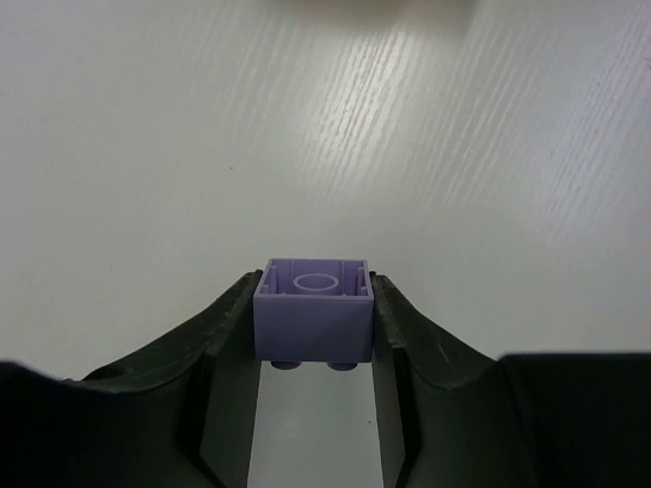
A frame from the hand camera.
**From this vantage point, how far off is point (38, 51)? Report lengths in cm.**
21.3 cm, roughly.

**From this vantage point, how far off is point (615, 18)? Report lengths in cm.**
19.9 cm, roughly.

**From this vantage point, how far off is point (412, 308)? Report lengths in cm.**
11.0 cm, roughly.

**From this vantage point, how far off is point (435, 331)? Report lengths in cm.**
9.6 cm, roughly.

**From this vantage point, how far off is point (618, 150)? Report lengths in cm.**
20.3 cm, roughly.

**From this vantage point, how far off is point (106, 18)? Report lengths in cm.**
21.0 cm, roughly.

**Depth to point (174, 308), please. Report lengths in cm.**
Estimated at 21.9 cm.

